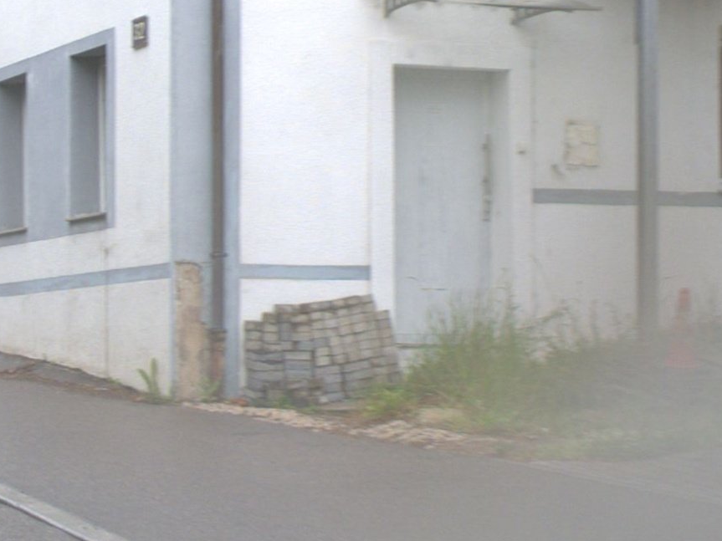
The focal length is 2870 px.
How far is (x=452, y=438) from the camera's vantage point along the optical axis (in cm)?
1635

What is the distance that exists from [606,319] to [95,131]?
407 cm

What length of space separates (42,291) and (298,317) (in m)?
3.58

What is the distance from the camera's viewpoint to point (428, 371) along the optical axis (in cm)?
1967

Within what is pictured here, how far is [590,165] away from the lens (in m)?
20.3

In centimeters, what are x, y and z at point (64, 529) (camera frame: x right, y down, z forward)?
(-139, 121, 1343)

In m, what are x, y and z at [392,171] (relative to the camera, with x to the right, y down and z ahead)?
(0.22, -0.67, 19.65)

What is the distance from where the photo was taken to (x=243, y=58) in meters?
19.2

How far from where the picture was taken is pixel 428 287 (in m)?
20.1

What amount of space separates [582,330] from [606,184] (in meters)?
1.04

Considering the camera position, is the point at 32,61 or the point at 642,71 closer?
the point at 642,71

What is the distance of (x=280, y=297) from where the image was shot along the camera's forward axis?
1932 cm

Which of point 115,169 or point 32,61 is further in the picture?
point 32,61

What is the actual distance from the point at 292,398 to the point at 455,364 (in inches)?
75.9

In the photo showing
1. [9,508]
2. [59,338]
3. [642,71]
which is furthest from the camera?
[59,338]

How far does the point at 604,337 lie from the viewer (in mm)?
20278

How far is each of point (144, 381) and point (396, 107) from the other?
260 cm

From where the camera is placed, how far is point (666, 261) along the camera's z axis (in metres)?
18.5

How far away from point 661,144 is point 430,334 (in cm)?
241

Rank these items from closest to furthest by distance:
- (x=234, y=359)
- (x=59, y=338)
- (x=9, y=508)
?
(x=9, y=508), (x=234, y=359), (x=59, y=338)

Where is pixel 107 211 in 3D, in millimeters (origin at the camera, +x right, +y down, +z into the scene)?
(-1885, -431, 21290)

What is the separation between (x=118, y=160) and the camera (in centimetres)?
2126

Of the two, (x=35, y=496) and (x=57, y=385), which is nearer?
(x=35, y=496)
